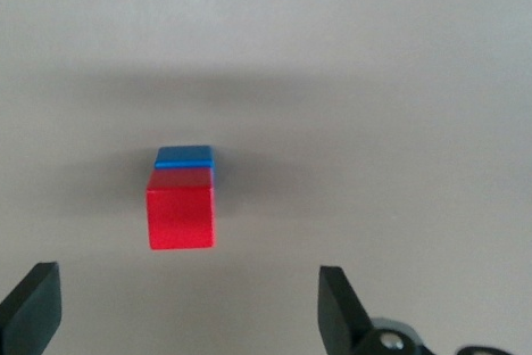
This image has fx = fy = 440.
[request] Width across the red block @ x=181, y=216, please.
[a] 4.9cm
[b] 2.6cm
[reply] a
